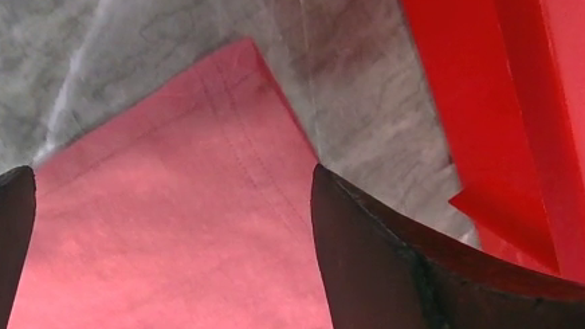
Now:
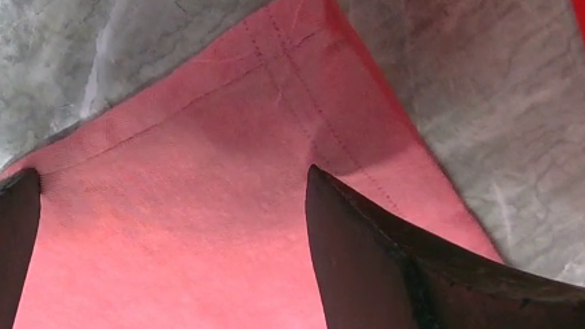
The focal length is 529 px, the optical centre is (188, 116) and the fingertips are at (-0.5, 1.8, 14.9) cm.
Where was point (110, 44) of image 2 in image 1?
[82, 63]
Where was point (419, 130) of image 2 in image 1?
[319, 152]
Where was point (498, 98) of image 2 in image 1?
[374, 126]
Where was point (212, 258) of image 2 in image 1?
[157, 280]
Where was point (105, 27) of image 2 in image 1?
[79, 48]
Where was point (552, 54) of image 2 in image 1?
[408, 92]
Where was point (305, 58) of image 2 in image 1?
[240, 95]
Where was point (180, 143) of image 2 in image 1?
[138, 168]
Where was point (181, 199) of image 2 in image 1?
[135, 222]
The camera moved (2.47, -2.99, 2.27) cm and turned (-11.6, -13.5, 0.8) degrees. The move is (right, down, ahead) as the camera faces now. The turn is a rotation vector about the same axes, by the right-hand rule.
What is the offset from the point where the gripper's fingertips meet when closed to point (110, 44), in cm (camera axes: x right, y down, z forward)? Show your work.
In image 1: (82, 63)
Lens distortion: small
Without the rotation = (82, 63) rotated by (11.6, 13.5, -0.8) degrees = (205, -47)
Shift in x = 205 - 110 = 95 px
Pixels from centre = 205 - 188 = 17 px
Depth = (focal length × move right - pixels from centre × move ahead) / shift = (529 × 2.47 - 17 × 2.27) / 95 = (1306.63 - 38.59) / 95 = 1268.04 / 95 = 13.3 cm
Right of the camera = (x - centre x) × depth / focal length = (110 - 188) × 13.3 / 529 = -2.0 cm
Down from the camera = (y - centre y) × depth / focal length = (44 - 116) × 13.3 / 529 = -1.8 cm
From the fingertips = (right, down, depth) - fingertips = (-2.0, -1.8, 13.3) - (-0.5, 1.8, 14.9) = (-1.5, -3.6, -1.6) cm
Would the fingertips close on that exact spot? no
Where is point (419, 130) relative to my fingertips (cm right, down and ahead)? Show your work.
In image 1: (319, 152)
Lens distortion: small
Without the rotation = (319, 152) rotated by (11.6, 13.5, -0.8) degrees = (464, 39)
Shift in y = 39 - 130 = -91 px
Pixels from centre = 39 - 116 = -77 px
Depth = (focal length × move down - pixels from centre × move ahead) / shift = (529 × (-2.99) - (-77) × 2.27) / (-91) = (-1581.71 - (-174.79)) / (-91) = -1406.92 / (-91) = 15.5 cm
Right of the camera = (x - centre x) × depth / focal length = (419 - 188) × 15.5 / 529 = 6.8 cm
Down from the camera = (y - centre y) × depth / focal length = (130 - 116) × 15.5 / 529 = 0.4 cm
From the fingertips = (right, down, depth) - fingertips = (6.8, 0.4, 15.5) - (-0.5, 1.8, 14.9) = (7.3, -1.4, 0.6) cm
Would the fingertips close on that exact spot? no
